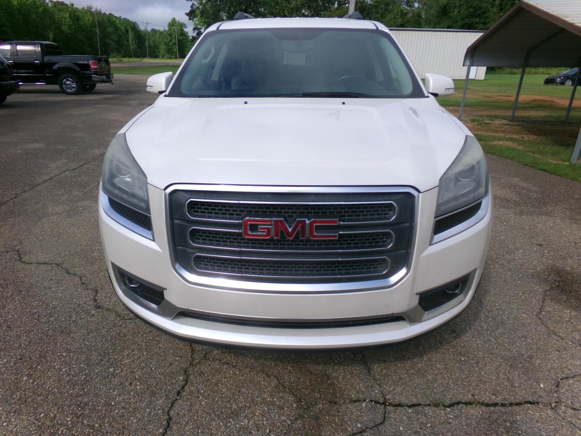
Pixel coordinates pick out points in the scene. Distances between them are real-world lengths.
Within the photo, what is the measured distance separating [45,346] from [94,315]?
0.34 metres

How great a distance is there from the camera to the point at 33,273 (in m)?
3.15

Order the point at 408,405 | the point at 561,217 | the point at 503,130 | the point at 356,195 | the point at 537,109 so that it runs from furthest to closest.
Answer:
the point at 537,109, the point at 503,130, the point at 561,217, the point at 408,405, the point at 356,195

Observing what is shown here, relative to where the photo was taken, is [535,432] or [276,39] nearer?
[535,432]

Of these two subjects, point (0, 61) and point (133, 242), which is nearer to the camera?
point (133, 242)

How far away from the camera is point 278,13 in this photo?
4741cm

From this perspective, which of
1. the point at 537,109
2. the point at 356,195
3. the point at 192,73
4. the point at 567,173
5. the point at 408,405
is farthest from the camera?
the point at 537,109

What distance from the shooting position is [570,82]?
83.7 ft

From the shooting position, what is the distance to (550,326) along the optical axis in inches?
102

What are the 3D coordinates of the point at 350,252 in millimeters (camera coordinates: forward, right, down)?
(1756, 252, 146)

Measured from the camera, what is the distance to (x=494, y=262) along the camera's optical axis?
3.41 meters

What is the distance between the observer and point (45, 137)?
8.17 m

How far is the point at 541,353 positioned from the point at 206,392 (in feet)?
6.12

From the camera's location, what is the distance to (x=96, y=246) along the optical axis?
3.60 m

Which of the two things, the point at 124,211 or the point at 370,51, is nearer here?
the point at 124,211

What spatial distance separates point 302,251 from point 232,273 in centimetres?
33

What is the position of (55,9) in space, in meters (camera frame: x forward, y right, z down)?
(46.41, -26.24, -23.24)

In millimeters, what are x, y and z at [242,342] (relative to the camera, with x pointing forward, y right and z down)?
(1808, -211, 539)

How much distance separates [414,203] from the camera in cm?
171

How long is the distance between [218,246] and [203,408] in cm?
81

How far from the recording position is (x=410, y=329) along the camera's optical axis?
186cm

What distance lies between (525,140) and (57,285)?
9250mm

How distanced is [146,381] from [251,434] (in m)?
0.64
